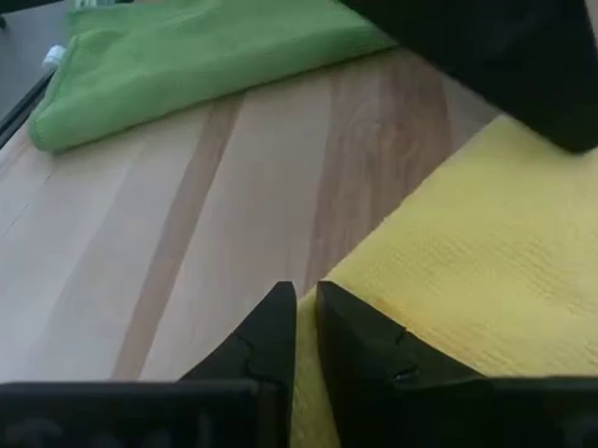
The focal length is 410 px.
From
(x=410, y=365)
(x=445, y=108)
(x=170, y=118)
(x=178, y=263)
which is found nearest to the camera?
(x=410, y=365)

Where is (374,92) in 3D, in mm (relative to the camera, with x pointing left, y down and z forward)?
(-31, -54, 170)

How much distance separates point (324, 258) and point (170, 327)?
1.98 inches

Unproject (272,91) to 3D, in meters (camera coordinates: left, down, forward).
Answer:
(0.013, -0.061, 0.186)

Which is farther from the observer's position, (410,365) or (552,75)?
(552,75)

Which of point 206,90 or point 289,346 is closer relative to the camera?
point 289,346

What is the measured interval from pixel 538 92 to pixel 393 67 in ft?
0.250

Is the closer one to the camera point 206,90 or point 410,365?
point 410,365

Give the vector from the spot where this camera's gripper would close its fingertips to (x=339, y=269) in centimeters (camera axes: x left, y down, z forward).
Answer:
(-1.0, -0.6, 0.7)

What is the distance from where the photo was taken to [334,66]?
18.8 cm

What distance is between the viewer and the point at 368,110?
16.3 cm

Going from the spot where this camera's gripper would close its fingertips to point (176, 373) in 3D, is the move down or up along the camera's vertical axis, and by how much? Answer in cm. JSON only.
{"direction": "down", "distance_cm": 2.2}

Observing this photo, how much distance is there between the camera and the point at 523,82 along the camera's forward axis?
4.44 inches

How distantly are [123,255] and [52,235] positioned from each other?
39 mm

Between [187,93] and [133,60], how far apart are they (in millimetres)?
48

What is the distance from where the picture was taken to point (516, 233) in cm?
11.7

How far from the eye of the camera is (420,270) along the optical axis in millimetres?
114

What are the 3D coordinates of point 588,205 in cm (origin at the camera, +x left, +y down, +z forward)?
(-8.0, -0.5, 11.9)

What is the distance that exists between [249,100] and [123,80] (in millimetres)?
65

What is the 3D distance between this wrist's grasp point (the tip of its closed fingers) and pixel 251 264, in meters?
0.024

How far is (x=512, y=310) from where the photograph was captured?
10.5 centimetres

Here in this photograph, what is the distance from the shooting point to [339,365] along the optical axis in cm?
8.7

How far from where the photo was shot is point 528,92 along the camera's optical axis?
114mm

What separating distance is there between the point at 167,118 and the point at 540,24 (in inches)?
5.87

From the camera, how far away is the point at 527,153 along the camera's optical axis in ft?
0.435

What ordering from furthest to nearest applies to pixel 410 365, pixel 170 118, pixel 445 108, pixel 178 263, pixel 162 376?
pixel 170 118, pixel 445 108, pixel 178 263, pixel 162 376, pixel 410 365

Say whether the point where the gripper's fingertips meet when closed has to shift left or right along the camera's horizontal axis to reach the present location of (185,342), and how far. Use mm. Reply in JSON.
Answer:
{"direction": "left", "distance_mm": 34}
